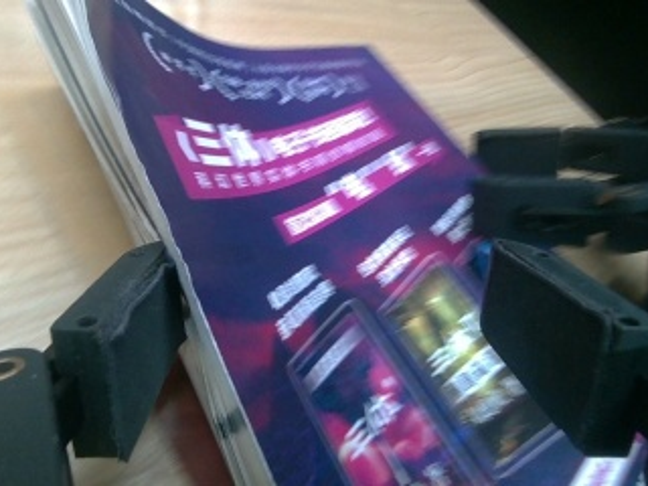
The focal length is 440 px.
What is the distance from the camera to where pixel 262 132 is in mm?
163

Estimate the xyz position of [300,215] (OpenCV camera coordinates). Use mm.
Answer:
(-8, -9, 148)

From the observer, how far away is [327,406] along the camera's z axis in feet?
0.376

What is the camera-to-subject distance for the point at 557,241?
15.9cm

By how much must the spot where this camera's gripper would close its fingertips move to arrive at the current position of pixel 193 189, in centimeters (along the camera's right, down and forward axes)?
(-3.6, -2.2, 0.4)

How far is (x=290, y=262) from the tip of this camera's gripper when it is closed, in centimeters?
2.4

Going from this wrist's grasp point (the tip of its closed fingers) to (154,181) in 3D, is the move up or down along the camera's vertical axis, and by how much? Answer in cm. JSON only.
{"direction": "up", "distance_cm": 2.3}

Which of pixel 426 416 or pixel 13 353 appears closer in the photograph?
pixel 13 353

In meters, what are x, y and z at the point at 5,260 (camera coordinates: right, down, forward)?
(-0.083, 0.004, 0.107)

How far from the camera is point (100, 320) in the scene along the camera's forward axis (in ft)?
0.207

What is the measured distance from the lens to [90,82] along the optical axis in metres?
0.109

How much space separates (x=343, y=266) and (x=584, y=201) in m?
0.080

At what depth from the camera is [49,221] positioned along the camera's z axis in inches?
4.65

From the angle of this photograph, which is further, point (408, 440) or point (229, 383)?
point (408, 440)

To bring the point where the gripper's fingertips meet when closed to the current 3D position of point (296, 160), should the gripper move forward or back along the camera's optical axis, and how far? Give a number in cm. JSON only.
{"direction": "forward", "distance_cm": 4.9}

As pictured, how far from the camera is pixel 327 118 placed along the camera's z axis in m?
0.187

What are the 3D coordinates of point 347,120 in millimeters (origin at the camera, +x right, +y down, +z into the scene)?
(10, -53, 193)

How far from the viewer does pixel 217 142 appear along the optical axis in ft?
0.471

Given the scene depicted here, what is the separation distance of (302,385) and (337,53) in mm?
173

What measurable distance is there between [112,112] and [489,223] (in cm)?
13.2

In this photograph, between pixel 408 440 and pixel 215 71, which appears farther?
pixel 215 71

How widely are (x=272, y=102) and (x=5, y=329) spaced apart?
0.401 feet

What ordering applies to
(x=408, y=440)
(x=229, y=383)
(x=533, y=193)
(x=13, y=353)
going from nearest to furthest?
1. (x=13, y=353)
2. (x=229, y=383)
3. (x=408, y=440)
4. (x=533, y=193)

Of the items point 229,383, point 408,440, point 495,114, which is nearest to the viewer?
point 229,383

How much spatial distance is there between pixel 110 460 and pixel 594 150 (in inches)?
8.80

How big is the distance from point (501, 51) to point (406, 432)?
337 millimetres

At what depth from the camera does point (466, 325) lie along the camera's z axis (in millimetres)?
156
